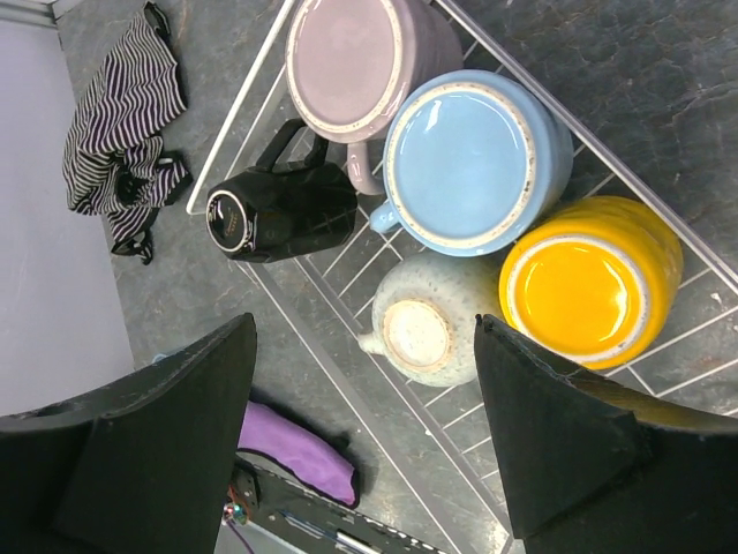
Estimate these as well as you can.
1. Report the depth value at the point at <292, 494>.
In camera coordinates, the point at <292, 494> has a depth of 0.649 m.
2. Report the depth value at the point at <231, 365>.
In camera coordinates, the point at <231, 365> has a depth of 0.121 m.
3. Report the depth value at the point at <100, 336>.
In camera coordinates, the point at <100, 336> has a depth of 0.877 m.
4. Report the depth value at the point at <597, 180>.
In camera coordinates, the point at <597, 180> has a depth of 0.329 m.
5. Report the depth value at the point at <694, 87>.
In camera coordinates, the point at <694, 87> has a depth of 0.284 m.
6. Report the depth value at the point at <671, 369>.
In camera coordinates, the point at <671, 369> has a depth of 0.330 m.
